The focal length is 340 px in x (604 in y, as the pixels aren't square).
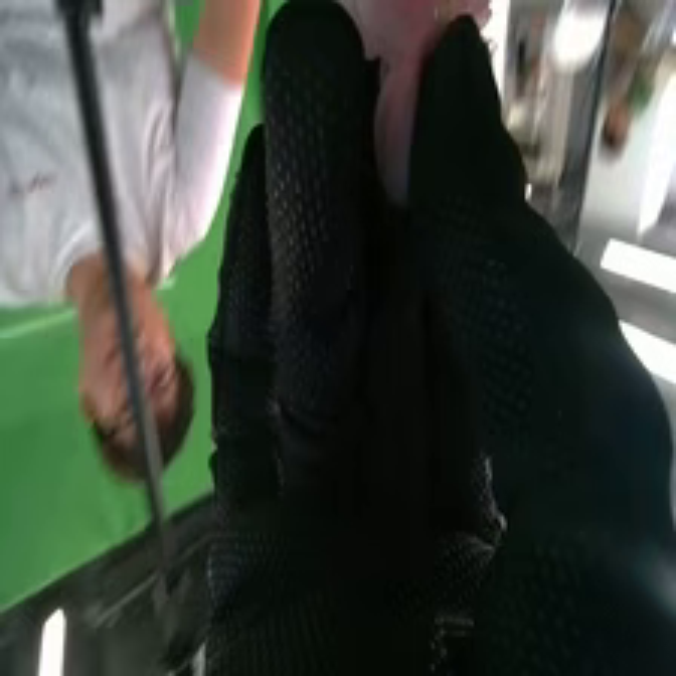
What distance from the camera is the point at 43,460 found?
125.3cm

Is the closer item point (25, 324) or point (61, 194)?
point (61, 194)

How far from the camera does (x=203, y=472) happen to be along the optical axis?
69.35 inches

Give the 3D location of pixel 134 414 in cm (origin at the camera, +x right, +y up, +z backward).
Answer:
(-24.8, -5.3, -40.5)

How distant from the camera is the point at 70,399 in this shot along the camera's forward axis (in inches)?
50.20

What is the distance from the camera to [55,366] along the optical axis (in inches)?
48.13

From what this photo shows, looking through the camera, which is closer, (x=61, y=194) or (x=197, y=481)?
(x=61, y=194)

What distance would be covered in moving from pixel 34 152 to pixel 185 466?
1.299m

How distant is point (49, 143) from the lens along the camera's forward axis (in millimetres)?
532

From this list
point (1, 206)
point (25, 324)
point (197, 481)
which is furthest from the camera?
point (197, 481)

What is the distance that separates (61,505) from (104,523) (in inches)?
6.72

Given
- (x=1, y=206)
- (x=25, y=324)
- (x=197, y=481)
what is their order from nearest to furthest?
1. (x=1, y=206)
2. (x=25, y=324)
3. (x=197, y=481)

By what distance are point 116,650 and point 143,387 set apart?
352.7cm

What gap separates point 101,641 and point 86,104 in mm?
3699

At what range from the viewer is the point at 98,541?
1.454 m

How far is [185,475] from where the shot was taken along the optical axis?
5.560 feet

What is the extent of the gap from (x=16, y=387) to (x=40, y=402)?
72mm

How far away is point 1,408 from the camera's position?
1.143 metres

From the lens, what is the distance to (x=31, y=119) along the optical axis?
51.8 centimetres

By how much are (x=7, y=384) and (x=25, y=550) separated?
0.386 meters

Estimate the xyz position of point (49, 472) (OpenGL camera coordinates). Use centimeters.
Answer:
(-110.0, -29.0, -127.5)

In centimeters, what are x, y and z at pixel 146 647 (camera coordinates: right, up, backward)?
(-177.3, -159.5, -307.2)
